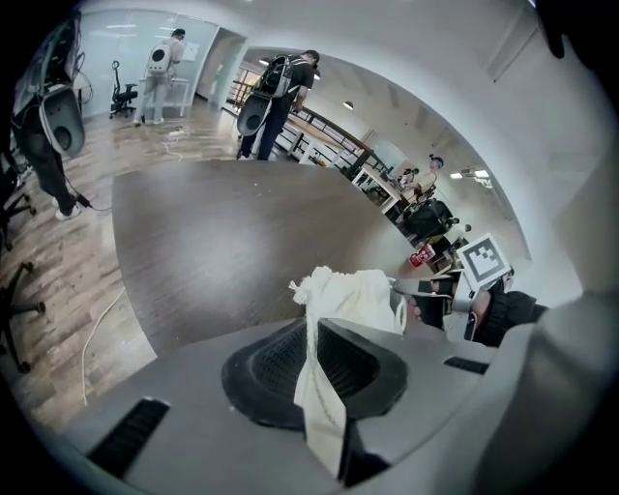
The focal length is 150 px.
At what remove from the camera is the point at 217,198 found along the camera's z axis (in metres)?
0.195

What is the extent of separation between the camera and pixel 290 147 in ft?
8.347

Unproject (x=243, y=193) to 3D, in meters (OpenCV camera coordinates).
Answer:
(-0.117, -0.091, 0.232)

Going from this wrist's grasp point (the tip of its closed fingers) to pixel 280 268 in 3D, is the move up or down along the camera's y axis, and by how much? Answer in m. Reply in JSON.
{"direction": "up", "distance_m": 0.024}

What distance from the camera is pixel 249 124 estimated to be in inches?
46.39

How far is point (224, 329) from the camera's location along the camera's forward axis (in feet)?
0.373

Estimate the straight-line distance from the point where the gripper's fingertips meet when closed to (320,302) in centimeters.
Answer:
5.5

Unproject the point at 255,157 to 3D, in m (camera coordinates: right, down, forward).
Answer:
(-0.757, -1.233, 1.761)

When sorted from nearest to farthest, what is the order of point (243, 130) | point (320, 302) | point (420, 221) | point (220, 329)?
point (220, 329) → point (320, 302) → point (243, 130) → point (420, 221)

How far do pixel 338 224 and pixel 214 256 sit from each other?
0.877 feet

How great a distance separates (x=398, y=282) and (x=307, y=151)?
1.818 metres

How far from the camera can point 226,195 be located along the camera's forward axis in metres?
0.210

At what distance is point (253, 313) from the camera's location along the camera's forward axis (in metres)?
0.137

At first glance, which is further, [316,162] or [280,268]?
[316,162]

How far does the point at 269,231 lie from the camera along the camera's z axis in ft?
0.706

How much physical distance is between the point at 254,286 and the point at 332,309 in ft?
0.293

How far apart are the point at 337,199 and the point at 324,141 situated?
5.264 feet

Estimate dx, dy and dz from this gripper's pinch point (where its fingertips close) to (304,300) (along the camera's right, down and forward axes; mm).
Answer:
(-16, 13, 62)

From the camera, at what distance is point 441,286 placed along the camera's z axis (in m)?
0.177

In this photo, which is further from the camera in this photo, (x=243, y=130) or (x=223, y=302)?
(x=243, y=130)

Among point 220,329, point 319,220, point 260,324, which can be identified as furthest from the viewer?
point 319,220

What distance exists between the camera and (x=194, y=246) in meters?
0.141

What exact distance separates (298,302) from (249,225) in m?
0.127

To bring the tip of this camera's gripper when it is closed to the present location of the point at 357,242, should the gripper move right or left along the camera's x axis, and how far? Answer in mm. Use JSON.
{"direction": "right", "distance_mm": 104}

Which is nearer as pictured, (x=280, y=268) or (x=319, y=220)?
(x=280, y=268)

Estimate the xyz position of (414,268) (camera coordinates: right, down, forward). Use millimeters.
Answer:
(384, 82, 470)

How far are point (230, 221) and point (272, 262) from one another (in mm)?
82
